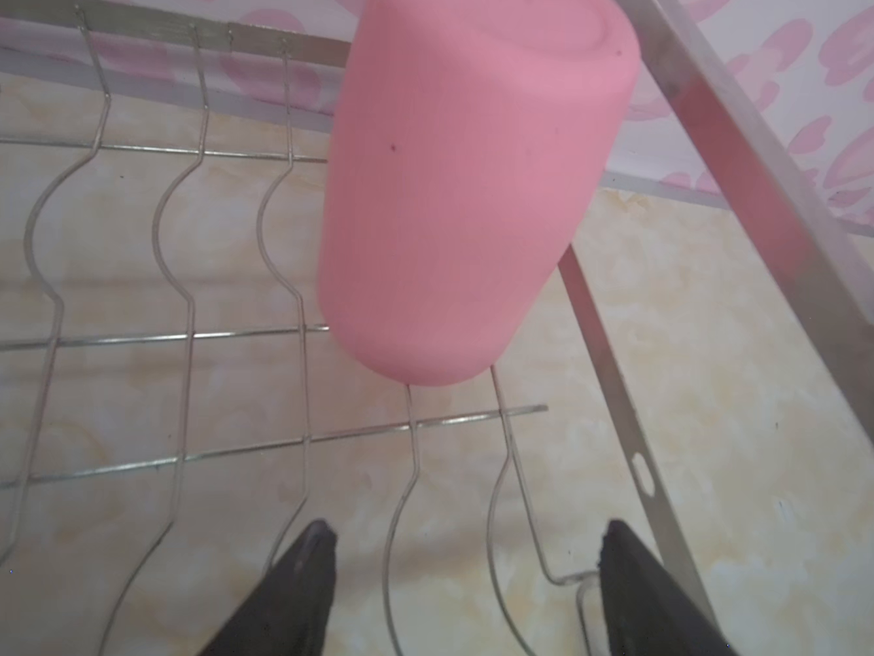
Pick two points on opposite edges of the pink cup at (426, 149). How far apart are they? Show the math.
Actual span ≈ 6.4 cm
Opposite edges: (335, 121), (589, 200)
Apparent span = √((589 - 335)² + (200 - 121)²) = 266 px
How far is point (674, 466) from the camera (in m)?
0.233
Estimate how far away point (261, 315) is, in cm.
20.4
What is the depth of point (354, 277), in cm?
12.3
